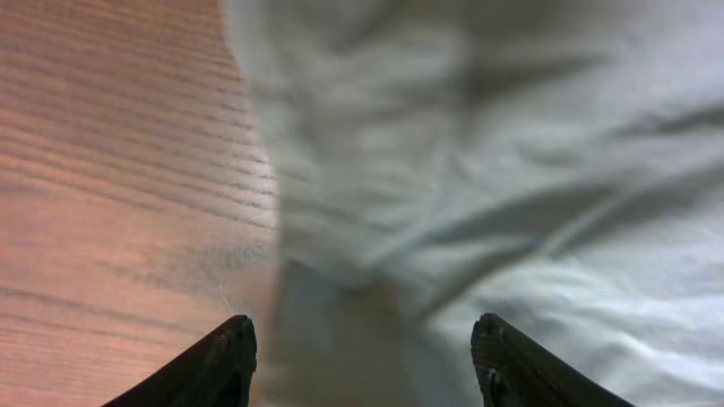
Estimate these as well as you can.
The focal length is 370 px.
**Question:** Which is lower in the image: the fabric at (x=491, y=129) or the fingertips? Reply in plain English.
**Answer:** In the image, the fingertips appear lower than the fabric at (x=491, y=129).

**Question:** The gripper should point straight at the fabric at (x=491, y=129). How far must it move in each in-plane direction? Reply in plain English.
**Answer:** 50 mm to the right and 36 mm up to line up with the fabric at (x=491, y=129).

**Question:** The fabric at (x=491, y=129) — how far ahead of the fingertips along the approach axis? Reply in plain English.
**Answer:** Around 70 mm to go.

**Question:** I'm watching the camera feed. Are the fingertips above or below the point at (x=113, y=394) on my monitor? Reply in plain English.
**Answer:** In the picture, the fingertips are above the point at (x=113, y=394).

